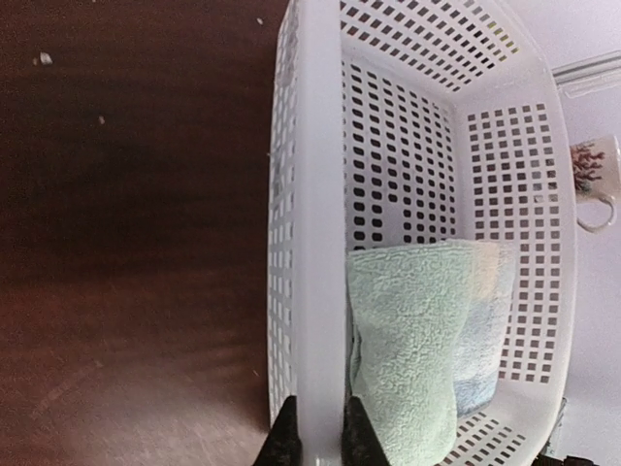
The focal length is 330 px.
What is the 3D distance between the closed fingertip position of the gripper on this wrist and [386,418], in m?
0.090

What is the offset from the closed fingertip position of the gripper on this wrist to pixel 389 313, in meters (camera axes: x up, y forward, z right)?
(0.015, 0.079, 0.037)

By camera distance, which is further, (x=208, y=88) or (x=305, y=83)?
(x=208, y=88)

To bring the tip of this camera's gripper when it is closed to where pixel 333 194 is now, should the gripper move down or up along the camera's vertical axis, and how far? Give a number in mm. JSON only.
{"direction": "up", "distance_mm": 65}

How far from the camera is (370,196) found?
0.205 m

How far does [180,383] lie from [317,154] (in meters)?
0.145

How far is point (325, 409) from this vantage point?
74mm

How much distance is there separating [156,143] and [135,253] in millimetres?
59

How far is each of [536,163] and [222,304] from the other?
0.795 feet

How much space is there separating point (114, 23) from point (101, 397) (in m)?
0.207

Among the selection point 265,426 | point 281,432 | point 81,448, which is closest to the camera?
point 281,432

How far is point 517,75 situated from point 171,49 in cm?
25.7

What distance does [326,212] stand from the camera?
78mm

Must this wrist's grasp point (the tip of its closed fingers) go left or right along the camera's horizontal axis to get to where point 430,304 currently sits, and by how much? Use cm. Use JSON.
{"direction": "right", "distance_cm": 6.5}

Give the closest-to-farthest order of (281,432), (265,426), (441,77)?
(281,432) < (265,426) < (441,77)

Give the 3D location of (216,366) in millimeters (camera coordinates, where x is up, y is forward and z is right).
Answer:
(-69, 167, -57)

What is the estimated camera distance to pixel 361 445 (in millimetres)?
65

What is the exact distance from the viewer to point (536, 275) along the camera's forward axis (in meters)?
0.212

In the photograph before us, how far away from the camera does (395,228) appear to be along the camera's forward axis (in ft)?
0.703

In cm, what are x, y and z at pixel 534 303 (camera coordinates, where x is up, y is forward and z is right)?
(-4.7, 21.3, 16.7)

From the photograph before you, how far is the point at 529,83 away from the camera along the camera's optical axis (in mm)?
207

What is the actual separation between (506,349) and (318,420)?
22.1cm

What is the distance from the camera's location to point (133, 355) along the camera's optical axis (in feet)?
0.469

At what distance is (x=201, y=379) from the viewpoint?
0.531 feet

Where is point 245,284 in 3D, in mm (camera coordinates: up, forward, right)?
(-24, 178, -41)

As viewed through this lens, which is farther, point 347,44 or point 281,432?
point 347,44
